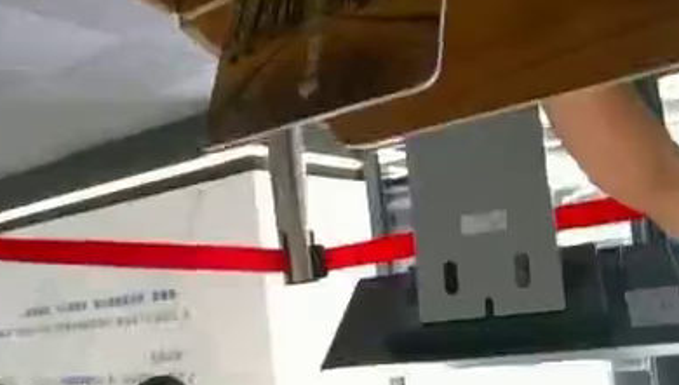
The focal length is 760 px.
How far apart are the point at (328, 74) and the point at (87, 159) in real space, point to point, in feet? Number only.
13.4
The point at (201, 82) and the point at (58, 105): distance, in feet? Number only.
2.2
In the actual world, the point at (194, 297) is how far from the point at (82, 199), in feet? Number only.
3.2
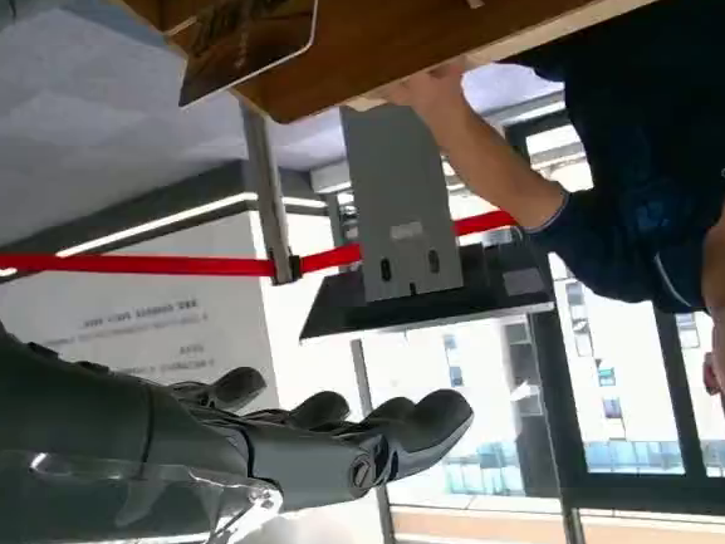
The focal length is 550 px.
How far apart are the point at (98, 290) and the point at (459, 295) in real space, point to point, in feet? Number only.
11.9
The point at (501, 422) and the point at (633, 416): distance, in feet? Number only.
3.2
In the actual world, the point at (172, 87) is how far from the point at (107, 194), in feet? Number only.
5.7
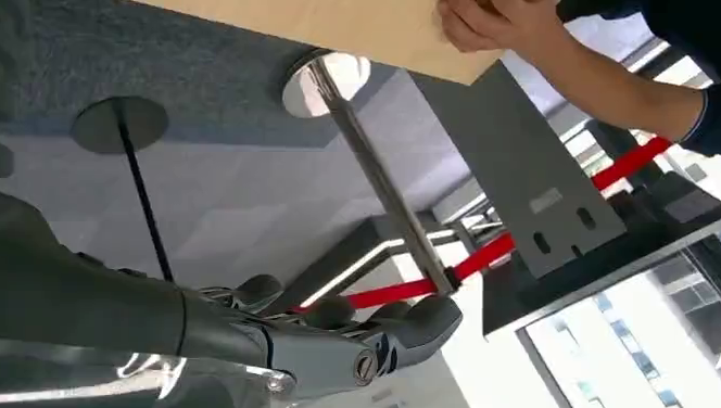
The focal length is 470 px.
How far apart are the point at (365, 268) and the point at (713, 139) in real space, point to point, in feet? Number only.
9.6
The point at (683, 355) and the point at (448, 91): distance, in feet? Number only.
10.8
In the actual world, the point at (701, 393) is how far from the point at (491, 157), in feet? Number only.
11.0
